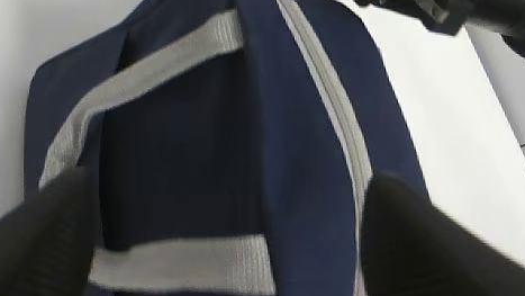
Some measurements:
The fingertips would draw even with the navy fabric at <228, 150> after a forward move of 102 millimeters.
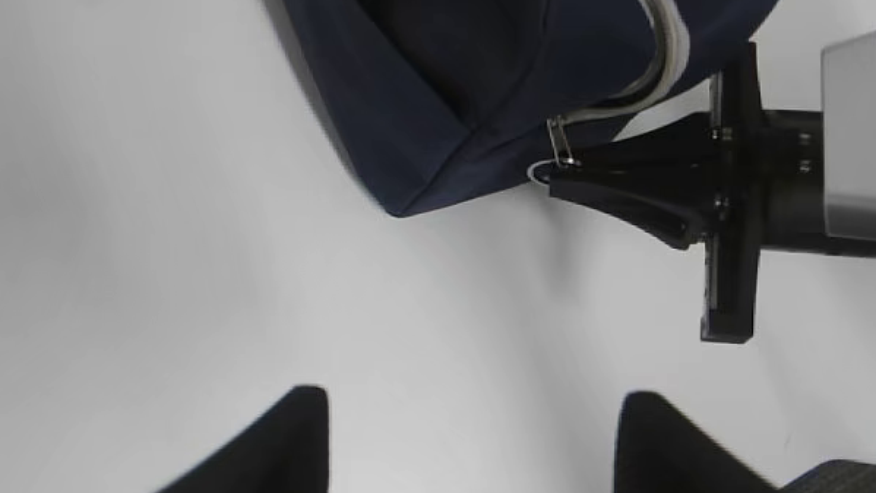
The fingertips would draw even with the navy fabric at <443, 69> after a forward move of 190 millimeters.
